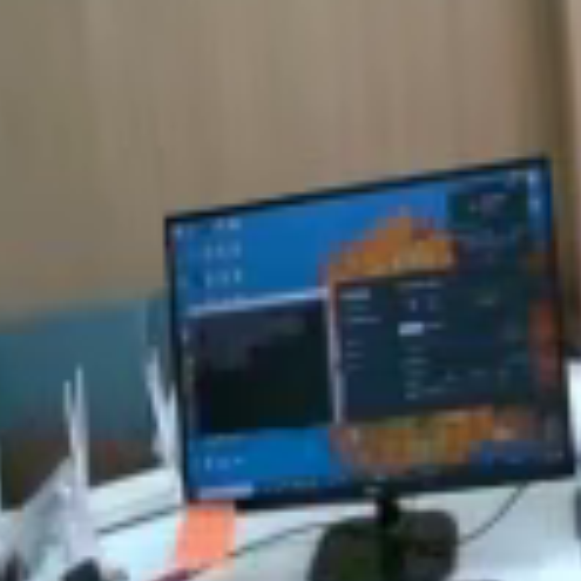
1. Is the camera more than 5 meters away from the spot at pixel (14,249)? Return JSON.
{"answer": false}
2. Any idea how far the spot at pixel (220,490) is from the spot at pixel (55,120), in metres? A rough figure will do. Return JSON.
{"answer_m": 1.9}
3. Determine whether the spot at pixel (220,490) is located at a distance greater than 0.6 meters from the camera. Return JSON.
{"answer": true}
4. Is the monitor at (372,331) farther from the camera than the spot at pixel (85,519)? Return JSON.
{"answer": false}
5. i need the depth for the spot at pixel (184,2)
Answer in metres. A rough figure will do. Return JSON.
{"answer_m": 2.7}
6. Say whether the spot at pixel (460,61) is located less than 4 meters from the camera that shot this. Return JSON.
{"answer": true}
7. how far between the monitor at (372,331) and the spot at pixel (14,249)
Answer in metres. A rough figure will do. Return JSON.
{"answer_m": 2.1}
